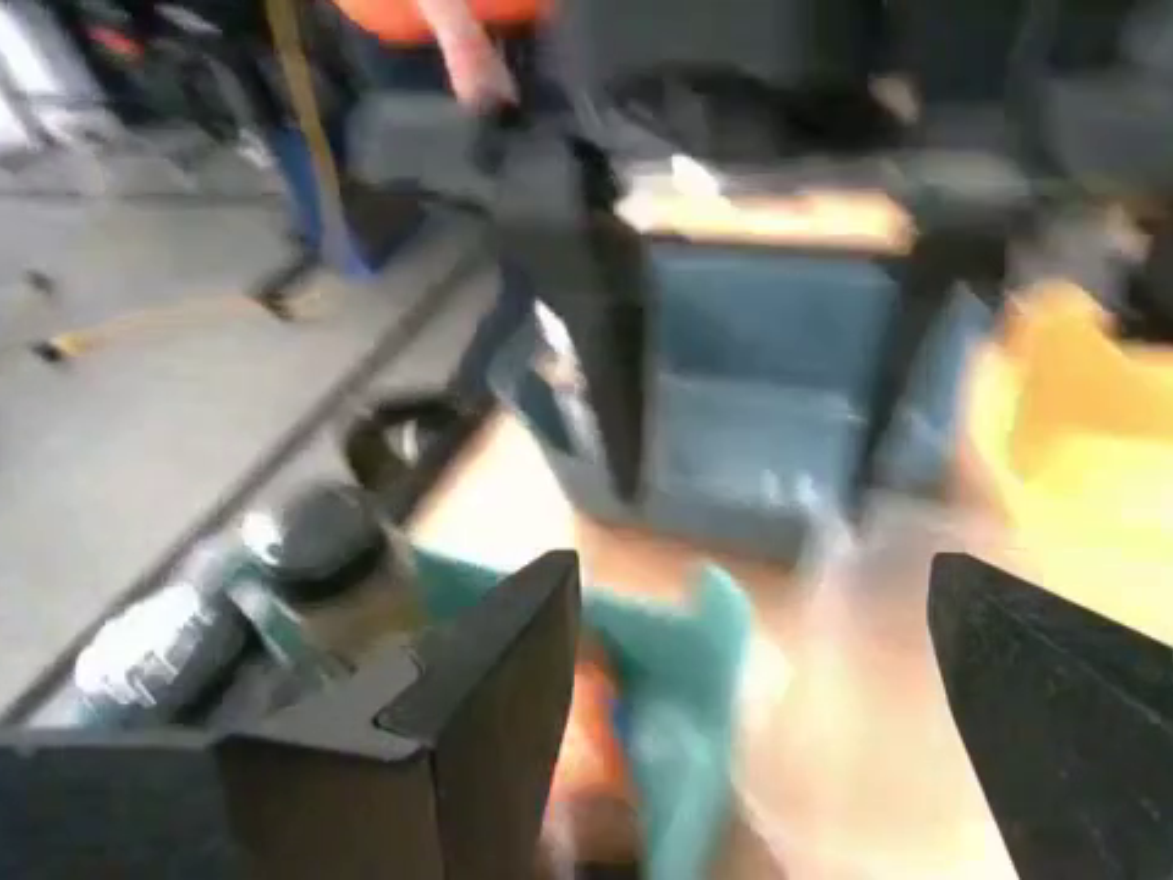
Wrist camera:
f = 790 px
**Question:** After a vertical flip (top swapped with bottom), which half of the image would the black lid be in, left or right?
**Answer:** left

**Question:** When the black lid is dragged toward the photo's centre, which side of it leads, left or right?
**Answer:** right

